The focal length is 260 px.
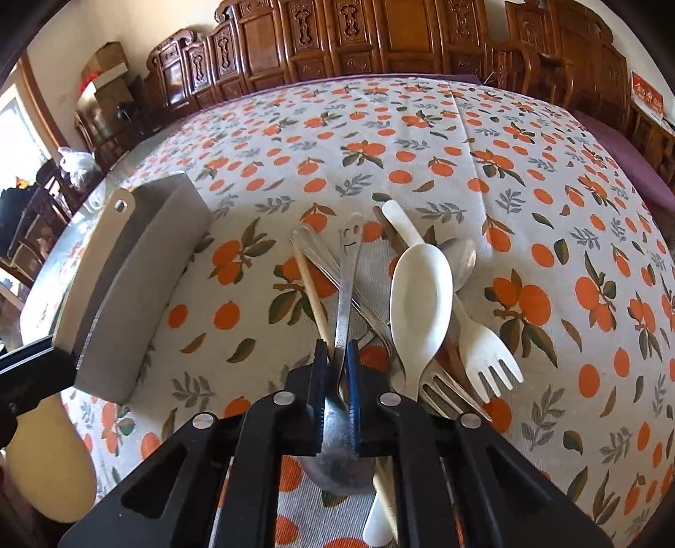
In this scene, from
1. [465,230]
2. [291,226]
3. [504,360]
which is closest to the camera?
[504,360]

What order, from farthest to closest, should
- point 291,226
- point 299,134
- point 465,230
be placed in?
point 299,134 > point 291,226 > point 465,230

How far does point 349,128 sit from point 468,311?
0.264 metres

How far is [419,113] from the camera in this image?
0.287 m

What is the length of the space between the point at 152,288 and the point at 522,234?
0.283 meters

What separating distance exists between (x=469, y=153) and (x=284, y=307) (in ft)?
0.768

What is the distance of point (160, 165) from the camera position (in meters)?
0.393

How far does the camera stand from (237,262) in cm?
19.0

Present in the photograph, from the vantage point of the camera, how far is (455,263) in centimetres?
13.5

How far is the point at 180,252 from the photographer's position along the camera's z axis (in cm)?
19.1

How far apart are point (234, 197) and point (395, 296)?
0.200 metres

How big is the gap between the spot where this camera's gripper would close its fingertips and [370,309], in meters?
0.034

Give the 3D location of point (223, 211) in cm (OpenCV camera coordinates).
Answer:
(-11.1, -7.2, 23.2)

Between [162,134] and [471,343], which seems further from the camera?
[162,134]

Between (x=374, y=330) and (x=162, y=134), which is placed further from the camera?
(x=162, y=134)

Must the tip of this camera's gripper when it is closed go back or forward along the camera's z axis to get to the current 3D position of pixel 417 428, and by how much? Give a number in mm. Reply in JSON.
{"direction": "back", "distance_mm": 65}

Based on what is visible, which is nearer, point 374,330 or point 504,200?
point 374,330

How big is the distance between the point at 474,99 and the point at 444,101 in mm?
70

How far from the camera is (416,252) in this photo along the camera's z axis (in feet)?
0.431

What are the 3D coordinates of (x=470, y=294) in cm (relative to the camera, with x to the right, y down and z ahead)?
(7.9, 0.6, 13.9)

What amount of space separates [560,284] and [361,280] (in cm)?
14.0

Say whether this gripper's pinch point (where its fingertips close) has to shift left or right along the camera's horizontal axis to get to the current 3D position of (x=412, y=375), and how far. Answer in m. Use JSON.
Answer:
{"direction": "right", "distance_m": 0.036}

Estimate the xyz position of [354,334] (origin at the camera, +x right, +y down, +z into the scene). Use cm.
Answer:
(1.0, 2.8, 14.1)

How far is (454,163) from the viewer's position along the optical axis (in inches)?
8.27

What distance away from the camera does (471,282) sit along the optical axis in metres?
0.143

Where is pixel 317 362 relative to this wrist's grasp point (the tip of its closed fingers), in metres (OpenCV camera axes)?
(-0.008, -0.005, -0.027)

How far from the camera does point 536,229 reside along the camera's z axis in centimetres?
15.4
